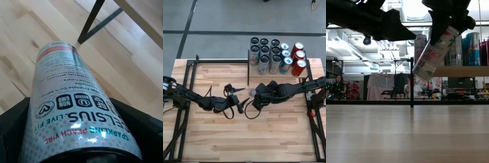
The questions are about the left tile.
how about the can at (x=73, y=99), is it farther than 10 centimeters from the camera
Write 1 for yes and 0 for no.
0
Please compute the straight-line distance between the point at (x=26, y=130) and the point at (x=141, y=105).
29 centimeters
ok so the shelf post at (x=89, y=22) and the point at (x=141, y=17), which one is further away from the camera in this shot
the shelf post at (x=89, y=22)
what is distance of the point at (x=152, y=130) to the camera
7 centimeters
